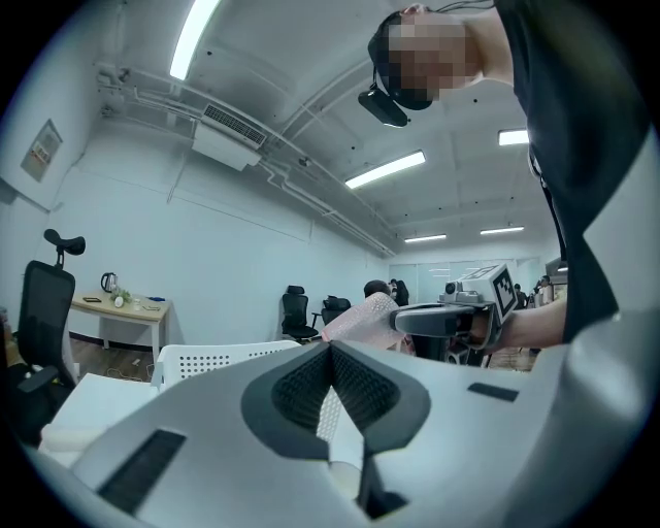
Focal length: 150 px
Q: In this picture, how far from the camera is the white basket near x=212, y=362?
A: About 12 in from the camera.
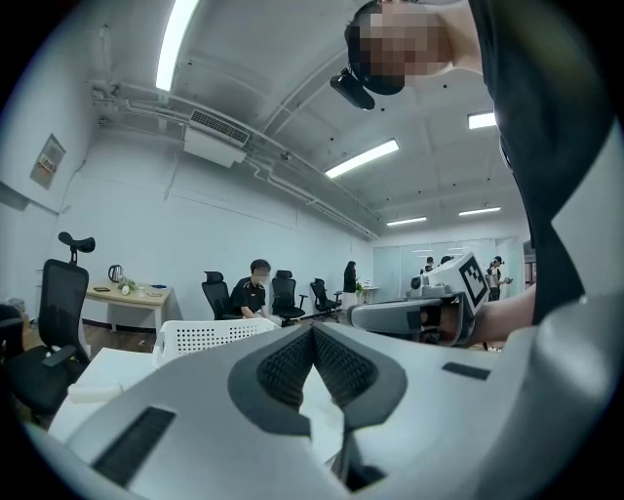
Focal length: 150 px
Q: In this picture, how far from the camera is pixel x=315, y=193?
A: About 141 in from the camera.
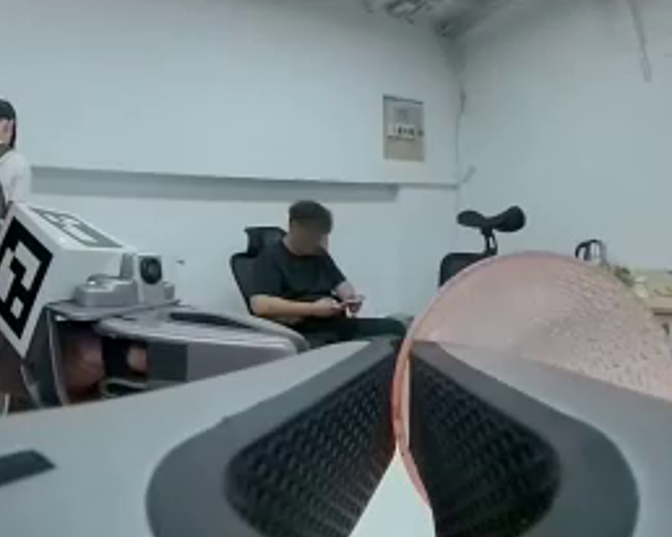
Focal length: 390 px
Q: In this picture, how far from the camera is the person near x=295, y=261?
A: About 86 in from the camera.
